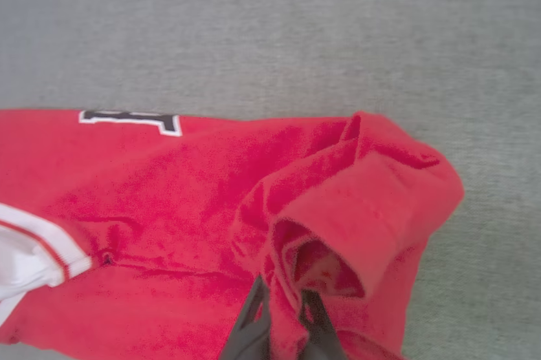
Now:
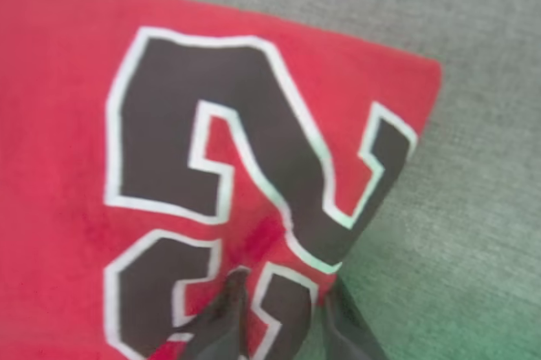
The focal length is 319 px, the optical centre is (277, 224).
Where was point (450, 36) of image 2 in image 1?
[191, 83]
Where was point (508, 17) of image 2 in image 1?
[214, 65]
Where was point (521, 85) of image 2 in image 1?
[224, 97]
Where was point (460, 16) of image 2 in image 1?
[194, 72]
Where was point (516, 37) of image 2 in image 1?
[218, 74]
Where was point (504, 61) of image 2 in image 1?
[215, 87]
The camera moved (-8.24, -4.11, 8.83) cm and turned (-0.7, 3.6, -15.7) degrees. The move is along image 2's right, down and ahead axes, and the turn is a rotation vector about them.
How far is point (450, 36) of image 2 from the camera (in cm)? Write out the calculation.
Same point in image 1: (191, 83)
Lens distortion: small
Without the rotation = (191, 83) rotated by (0.7, -3.6, 15.7) degrees = (212, 55)
Shift in x = 212 - 450 = -238 px
Pixels from centre = 212 - 277 = -65 px
Depth = (focal length * move right - pixels from centre * move ahead) / shift = (319 * (-8.24) - (-65) * 8.83) / (-238) = (-2628.56 - (-573.95)) / (-238) = -2054.61 / (-238) = 8.6 cm
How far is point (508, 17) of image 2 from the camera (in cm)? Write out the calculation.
Same point in image 1: (214, 65)
Lens distortion: too large to triangulate
Depth ≈ 8.3 cm
